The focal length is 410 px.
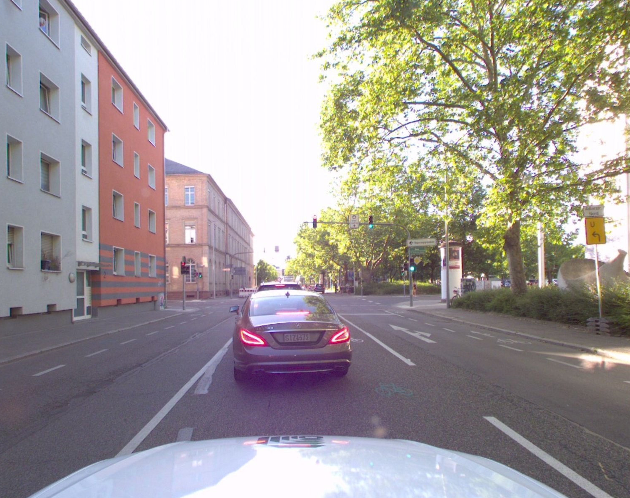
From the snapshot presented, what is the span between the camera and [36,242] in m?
13.0

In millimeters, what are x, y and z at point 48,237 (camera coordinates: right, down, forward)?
(-9817, -425, 14279)

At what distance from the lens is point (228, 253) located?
5627 centimetres

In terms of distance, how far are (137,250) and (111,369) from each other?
15949 millimetres

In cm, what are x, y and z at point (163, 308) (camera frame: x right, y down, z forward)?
(-1004, 387, 2565)

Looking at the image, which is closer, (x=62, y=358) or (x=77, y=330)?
(x=62, y=358)

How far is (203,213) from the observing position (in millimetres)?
44212

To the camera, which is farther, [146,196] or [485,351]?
[146,196]

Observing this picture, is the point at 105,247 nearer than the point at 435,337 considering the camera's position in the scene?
No

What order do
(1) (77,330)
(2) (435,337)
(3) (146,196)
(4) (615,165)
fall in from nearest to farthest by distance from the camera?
(2) (435,337) → (1) (77,330) → (4) (615,165) → (3) (146,196)

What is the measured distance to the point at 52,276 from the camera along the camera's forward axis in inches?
546

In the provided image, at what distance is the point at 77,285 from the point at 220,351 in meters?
10.0

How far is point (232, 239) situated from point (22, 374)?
5595cm

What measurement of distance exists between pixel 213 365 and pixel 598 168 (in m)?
15.0

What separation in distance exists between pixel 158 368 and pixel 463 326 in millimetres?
11022

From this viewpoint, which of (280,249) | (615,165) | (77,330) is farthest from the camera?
(280,249)

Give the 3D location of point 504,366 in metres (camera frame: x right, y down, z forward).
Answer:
(3.42, 2.13, 7.61)

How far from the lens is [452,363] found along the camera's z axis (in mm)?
7772

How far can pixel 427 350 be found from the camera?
9297 millimetres

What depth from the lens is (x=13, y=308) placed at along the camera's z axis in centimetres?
1206

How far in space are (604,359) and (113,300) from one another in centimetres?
1857

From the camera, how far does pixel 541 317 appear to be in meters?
15.0

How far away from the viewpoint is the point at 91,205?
56.3ft
